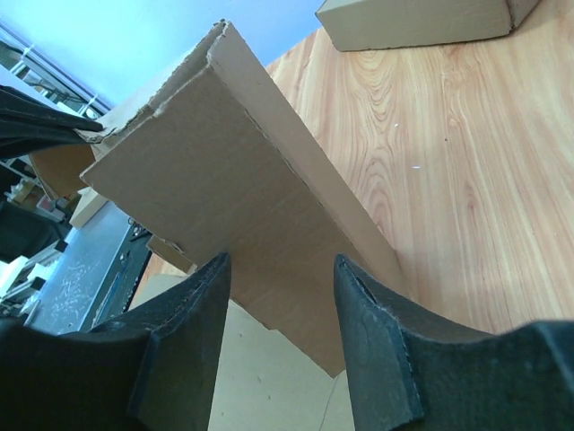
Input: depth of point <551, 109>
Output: 23.0 cm
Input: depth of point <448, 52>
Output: 33.6 cm
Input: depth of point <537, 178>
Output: 21.0 cm
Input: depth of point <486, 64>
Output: 29.4 cm
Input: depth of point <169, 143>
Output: 11.9 cm
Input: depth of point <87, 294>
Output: 61.2 cm
